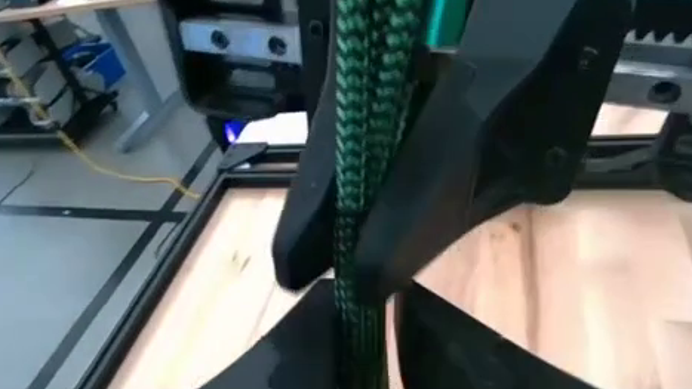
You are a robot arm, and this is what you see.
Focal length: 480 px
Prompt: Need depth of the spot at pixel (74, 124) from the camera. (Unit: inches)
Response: roughly 114.6 inches

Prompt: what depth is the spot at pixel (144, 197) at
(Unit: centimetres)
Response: roughly 230.6 centimetres

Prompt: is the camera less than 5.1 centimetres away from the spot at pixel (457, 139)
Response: no

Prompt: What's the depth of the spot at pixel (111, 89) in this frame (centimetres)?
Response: roughly 322.5 centimetres

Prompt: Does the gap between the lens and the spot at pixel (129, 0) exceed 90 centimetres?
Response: yes

